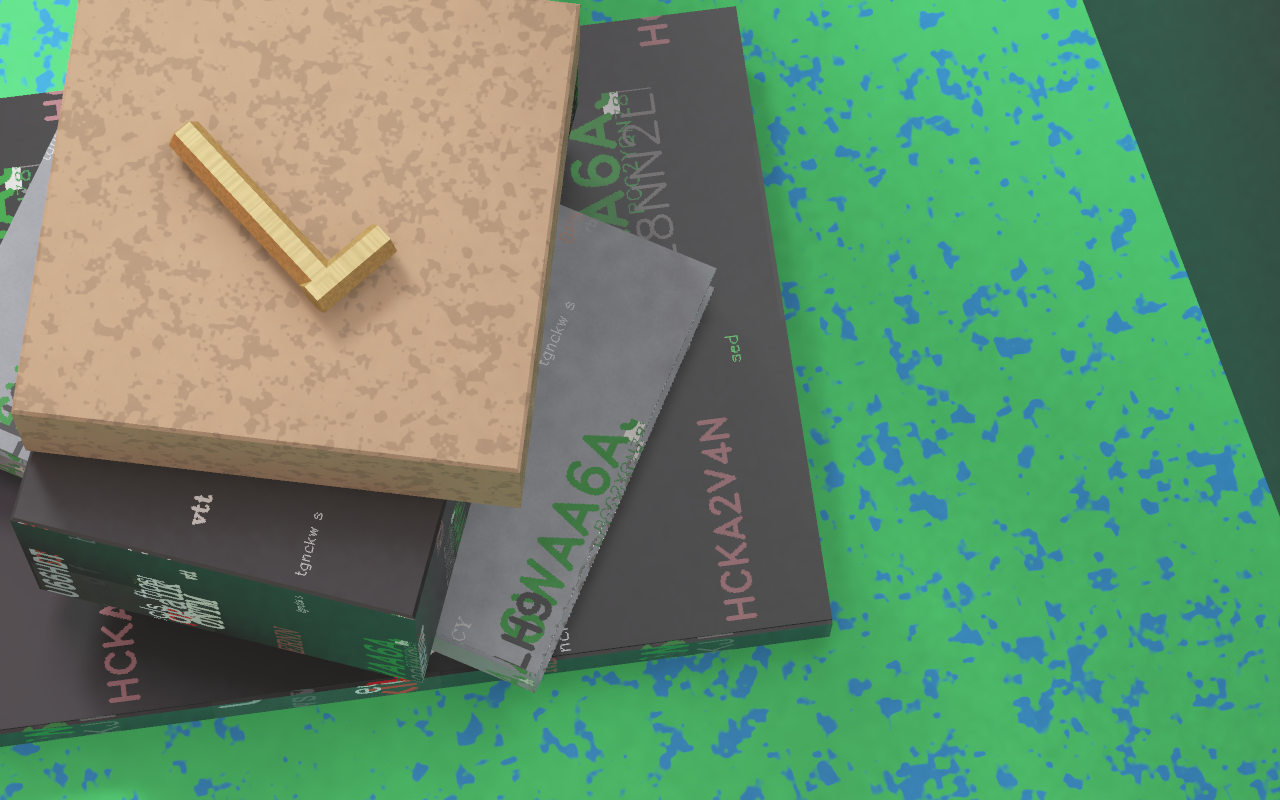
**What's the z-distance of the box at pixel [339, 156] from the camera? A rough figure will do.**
42 inches

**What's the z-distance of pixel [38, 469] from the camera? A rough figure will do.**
43 inches

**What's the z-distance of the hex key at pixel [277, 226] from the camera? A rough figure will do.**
42 inches

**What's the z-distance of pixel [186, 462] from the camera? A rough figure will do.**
42 inches

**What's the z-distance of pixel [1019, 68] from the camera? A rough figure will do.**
48 inches

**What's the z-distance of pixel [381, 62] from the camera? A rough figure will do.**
43 inches

